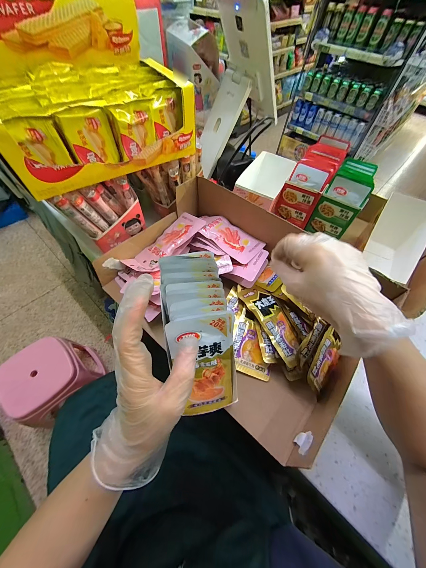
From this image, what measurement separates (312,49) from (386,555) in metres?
2.309

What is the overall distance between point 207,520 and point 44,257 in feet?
5.367

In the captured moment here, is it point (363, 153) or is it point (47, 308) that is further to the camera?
point (363, 153)

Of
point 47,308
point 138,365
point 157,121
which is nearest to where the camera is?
point 138,365

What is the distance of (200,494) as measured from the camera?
32.1 cm

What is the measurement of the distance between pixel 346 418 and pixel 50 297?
1478 millimetres

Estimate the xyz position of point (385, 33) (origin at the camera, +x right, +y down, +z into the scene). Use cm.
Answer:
(97.8, -142.4, 121.1)

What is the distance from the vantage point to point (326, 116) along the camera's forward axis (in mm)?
1598

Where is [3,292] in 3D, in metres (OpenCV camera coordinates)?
(-1.236, 0.048, 1.255)

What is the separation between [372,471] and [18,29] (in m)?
0.729

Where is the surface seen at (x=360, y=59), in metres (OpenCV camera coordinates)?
(0.924, -1.409, 1.336)

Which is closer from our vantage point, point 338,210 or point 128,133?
point 128,133

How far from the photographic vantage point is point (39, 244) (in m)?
1.455

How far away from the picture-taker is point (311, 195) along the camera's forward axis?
398 millimetres

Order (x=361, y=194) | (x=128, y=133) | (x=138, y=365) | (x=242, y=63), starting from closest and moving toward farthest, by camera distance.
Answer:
(x=138, y=365), (x=128, y=133), (x=361, y=194), (x=242, y=63)

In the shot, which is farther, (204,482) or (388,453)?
(204,482)

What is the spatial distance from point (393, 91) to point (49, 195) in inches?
76.68

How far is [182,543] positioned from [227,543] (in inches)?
4.72

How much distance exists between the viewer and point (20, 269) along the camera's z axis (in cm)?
134.8

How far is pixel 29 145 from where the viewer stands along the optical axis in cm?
25.9

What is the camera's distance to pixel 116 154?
0.321 metres

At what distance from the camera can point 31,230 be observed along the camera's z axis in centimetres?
152.1

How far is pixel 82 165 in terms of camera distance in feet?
0.979
